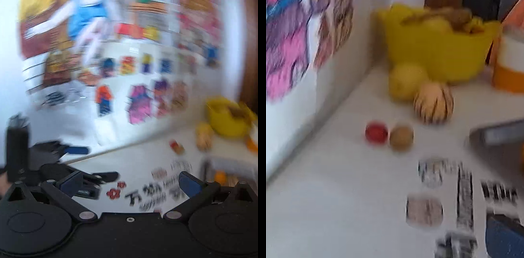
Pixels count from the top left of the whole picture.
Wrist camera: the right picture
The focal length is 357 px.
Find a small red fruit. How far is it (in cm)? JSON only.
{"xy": [375, 132], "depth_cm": 39.3}
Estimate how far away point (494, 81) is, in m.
0.60
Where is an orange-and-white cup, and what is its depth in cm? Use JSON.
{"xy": [517, 66], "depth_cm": 55.2}
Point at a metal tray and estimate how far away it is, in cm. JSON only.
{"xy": [522, 129], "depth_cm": 44.7}
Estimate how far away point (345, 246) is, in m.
0.26
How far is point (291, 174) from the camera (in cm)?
32.5
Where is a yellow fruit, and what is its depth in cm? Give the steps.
Location: (407, 81)
Edges: (391, 97), (418, 66)
Size in pixels = sqrt((418 - 391)**2 + (97 - 66)**2) = 41 px
Real size ~ 5.8 cm
Distance = focal length * real size / size in pixels = 357 * 5.8 / 41 = 50.5 cm
